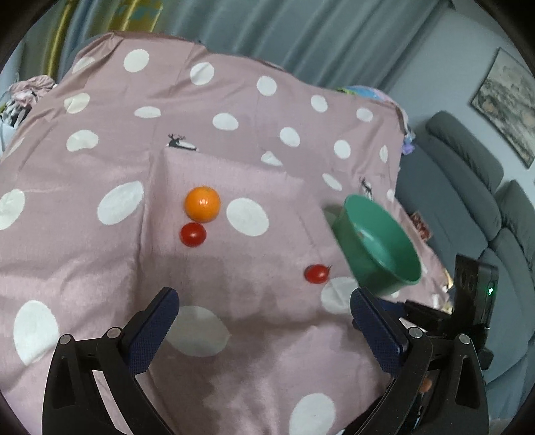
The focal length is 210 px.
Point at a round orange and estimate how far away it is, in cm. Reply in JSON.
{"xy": [201, 203], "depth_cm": 24.2}
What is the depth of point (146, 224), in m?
0.196
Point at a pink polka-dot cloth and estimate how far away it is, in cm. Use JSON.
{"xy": [262, 351], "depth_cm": 16.2}
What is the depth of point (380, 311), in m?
0.076
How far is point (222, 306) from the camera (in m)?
0.205
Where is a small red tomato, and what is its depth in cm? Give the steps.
Location: (192, 233)
Opposite edges: (187, 223), (198, 245)
Size in pixels = √((198 − 187)² + (245 − 223)²) = 25 px
Real size ≈ 2.9 cm
Distance = focal length × real size ÷ size in pixels = 210 × 2.9 ÷ 25 = 24.4 cm
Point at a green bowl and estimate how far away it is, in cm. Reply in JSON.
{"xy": [391, 253], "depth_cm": 40.0}
